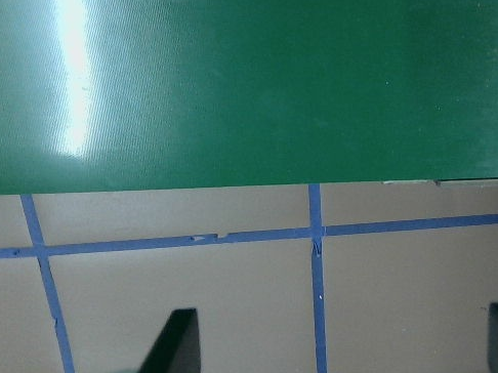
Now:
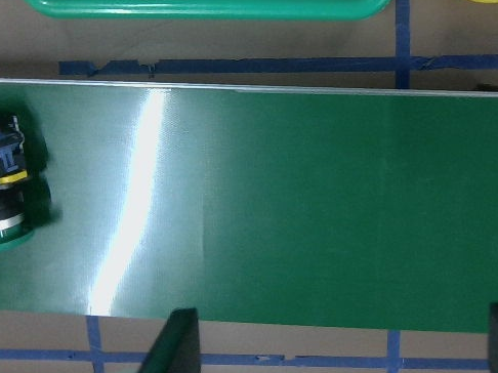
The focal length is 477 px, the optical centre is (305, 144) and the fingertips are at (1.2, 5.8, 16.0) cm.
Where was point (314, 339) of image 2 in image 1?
[242, 216]
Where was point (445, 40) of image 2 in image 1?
out of view
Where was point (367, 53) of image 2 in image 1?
out of view
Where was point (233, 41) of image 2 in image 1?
out of view
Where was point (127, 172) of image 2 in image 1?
[60, 53]
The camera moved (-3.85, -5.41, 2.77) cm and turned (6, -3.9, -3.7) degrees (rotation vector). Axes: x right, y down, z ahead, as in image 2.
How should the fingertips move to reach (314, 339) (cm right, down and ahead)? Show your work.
In image 1: (242, 216)
Lens distortion: small
Corrected for the turn = (242, 216) rotated by (-6, 3.9, 3.7) degrees = (268, 264)
Shift in y = 264 - 339 = -75 px
Pixels from centre = 264 - 144 = 120 px
Depth = (focal length · move down - pixels from centre · move ahead) / shift = (477 · (-5.41) - 120 · 2.77) / (-75) = (-2580.57 - 332.4) / (-75) = -2912.97 / (-75) = 38.8 cm
Right of the camera = (x - centre x) · depth / focal length = (314 - 305) · 38.8 / 477 = 0.7 cm
Down from the camera = (y - centre y) · depth / focal length = (339 - 144) · 38.8 / 477 = 15.9 cm
Offset = (right, down, depth) - fingertips = (0.7, 15.9, 38.8) - (1.2, 5.8, 16.0) = (-0.5, 10.1, 22.8) cm
Between the fingers? no
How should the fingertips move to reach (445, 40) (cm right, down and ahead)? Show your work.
In image 1: out of view, so can't triangulate
Estimated depth ≈ 33.0 cm
Right of the camera = (x - centre x) · depth / focal length = (445 - 305) · 33.0 / 477 = 9.7 cm
Down from the camera = (y - centre y) · depth / focal length = (40 - 144) · 33.0 / 477 = -7.2 cm
Offset = (right, down, depth) - fingertips = (9.7, -7.2, 33.0) - (1.2, 5.8, 16.0) = (8.5, -13.0, 17.0) cm
Between the fingers? no
